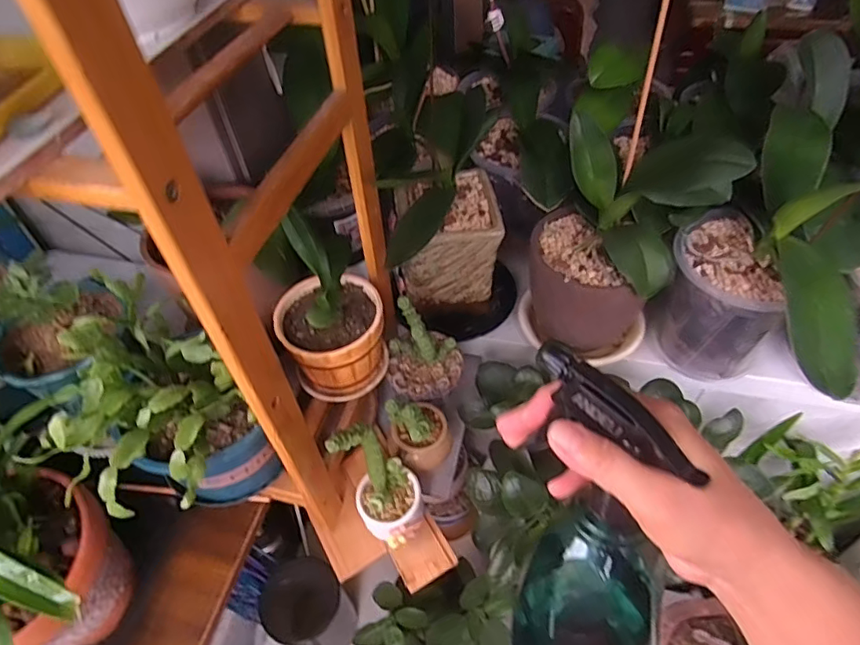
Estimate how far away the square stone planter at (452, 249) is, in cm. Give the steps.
Edge pixels: (464, 170), (464, 305)
Actual size ≈ 16.5 cm
Apparent size = 305 − 170 = 135 px
Focal length ≈ 540 px
Depth = focal length × actual size ÷ apparent size = 540 × 16.5 ÷ 135 = 66.0 cm
